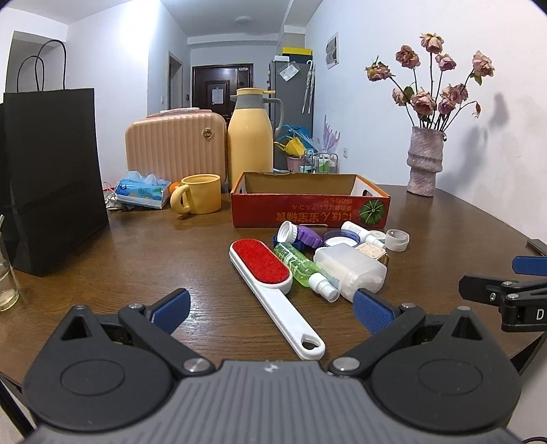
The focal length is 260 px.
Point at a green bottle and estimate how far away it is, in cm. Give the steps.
Position in the image: (304, 270)
Endpoints: (298, 281), (315, 263)
Size in the image = sqrt((315 - 298)^2 + (281 - 263)^2) = 25 px
True size: about 3.2 cm
Depth = focal length * true size / size in the image = 260 * 3.2 / 25 = 33.3 cm
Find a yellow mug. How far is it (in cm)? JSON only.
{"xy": [198, 191], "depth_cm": 55.9}
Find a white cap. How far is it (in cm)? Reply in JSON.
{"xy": [318, 282], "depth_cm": 30.6}
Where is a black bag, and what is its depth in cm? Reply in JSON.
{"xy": [65, 211], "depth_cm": 37.9}
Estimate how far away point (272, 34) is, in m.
3.676
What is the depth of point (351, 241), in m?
0.442
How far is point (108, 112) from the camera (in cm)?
232.5
